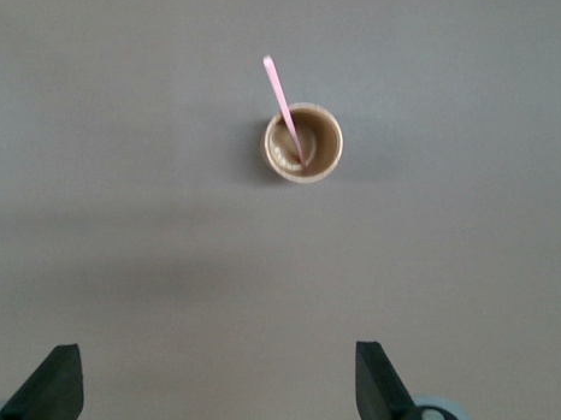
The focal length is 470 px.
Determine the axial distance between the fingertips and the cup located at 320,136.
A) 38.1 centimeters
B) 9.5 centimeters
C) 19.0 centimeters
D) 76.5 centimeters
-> A) 38.1 centimeters
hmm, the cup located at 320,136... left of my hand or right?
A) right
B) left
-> A) right
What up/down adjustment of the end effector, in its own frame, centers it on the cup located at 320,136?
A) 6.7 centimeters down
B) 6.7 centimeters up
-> B) 6.7 centimeters up
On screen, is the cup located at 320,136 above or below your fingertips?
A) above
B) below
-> A) above
